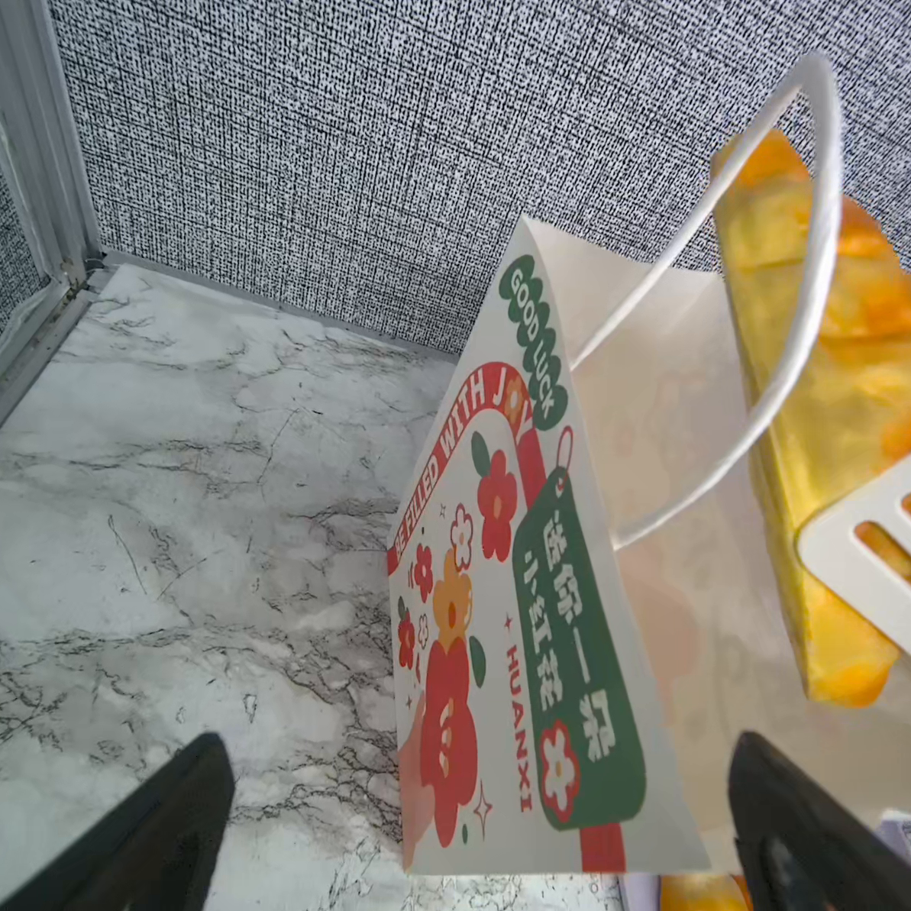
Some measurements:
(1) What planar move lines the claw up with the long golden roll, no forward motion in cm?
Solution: 9.2 cm to the right and 5.2 cm up
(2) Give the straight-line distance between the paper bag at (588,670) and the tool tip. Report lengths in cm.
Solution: 5.4 cm
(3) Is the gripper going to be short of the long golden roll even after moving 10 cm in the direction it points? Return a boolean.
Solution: False
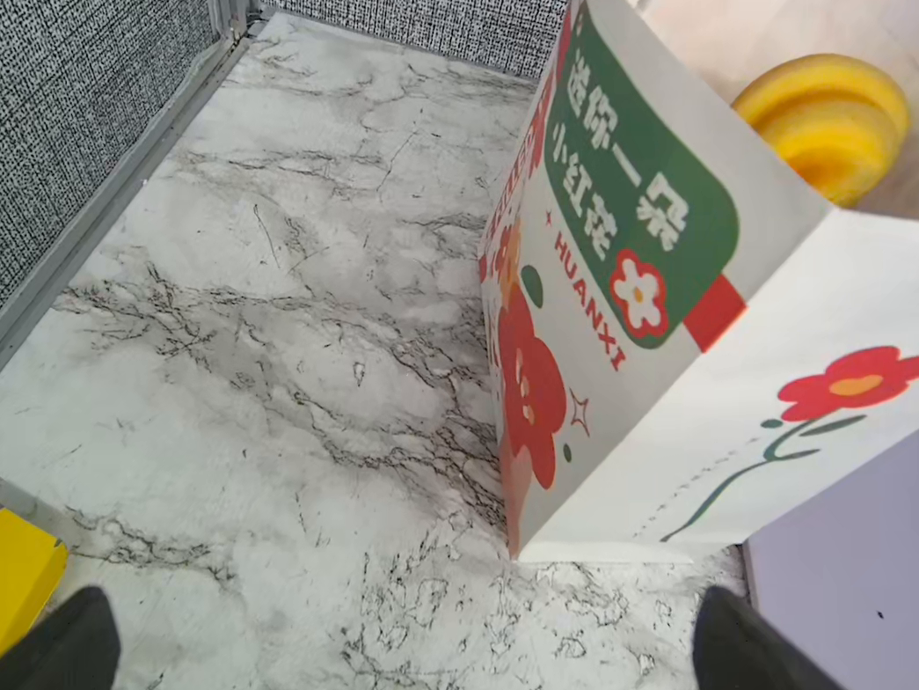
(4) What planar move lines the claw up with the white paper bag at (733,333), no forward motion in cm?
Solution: 8.7 cm to the right and 0.9 cm up
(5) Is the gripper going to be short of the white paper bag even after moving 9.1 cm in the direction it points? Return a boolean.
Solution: False
